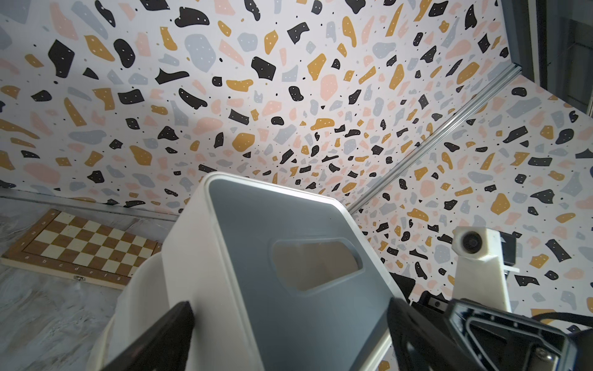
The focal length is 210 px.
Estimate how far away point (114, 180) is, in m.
0.546
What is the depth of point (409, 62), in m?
0.553
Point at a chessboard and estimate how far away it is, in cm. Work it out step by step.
Position in the image: (69, 246)
Opposite edges: (75, 279), (87, 219)
Size in pixels = sqrt((87 - 75)^2 + (279 - 219)^2) = 61 px
Real size ≈ 13.0 cm
Depth = focal length * real size / size in pixels = 210 * 13.0 / 61 = 44.8 cm
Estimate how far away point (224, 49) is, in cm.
41.1
